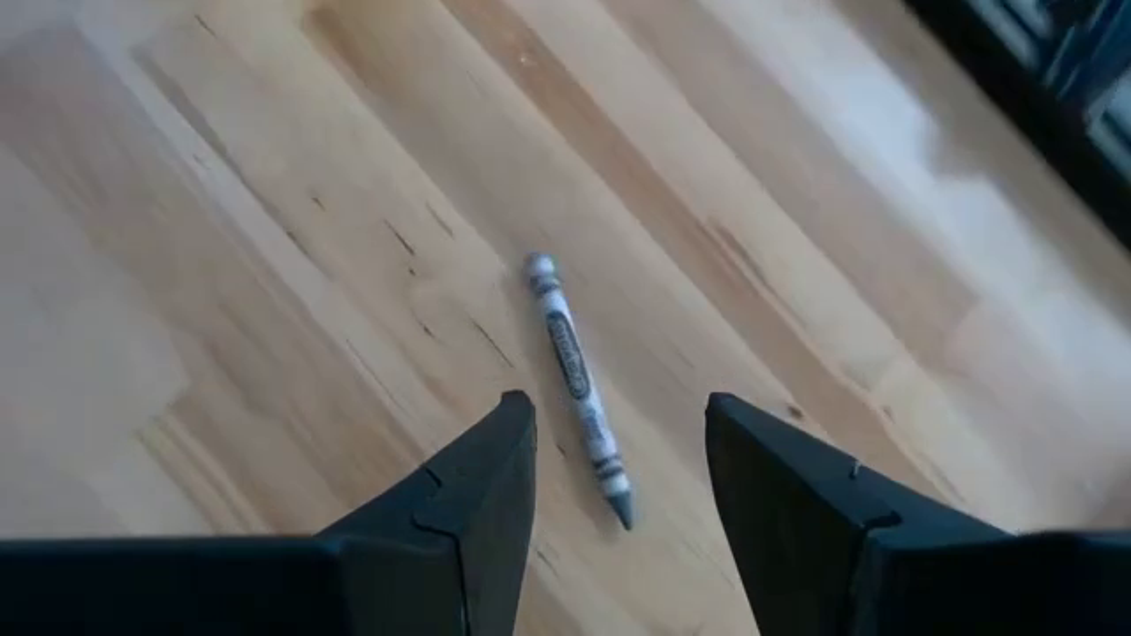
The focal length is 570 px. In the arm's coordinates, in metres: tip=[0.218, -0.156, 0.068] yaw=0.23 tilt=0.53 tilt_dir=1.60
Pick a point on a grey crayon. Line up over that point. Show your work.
Grey crayon: pixel (578, 384)
Spot straight below the gripper: (584, 414)
Error right in the image ≈ -0.002 m
Error up in the image ≈ 0.010 m
Image right, in the arm's axes = (cos(yaw), sin(yaw)) = (cos(0.23), sin(0.23)) = (0.974, 0.228)
Image up, in the arm's axes = (-sin(yaw), cos(yaw)) = (-0.228, 0.974)
Move = error right · image right + error up · image up = -0.002 · (0.974, 0.228) + 0.010 · (-0.228, 0.974) = (-0.004, 0.009) m
New position = tip + move = (0.218, -0.156) + (-0.004, 0.009) = (0.214, -0.147) m
Length of the move = √((-0.004)² + 0.009²) = 0.010 m
Lined up to begin with (within 0.02 m)? 0.010 < 0.02, so yes
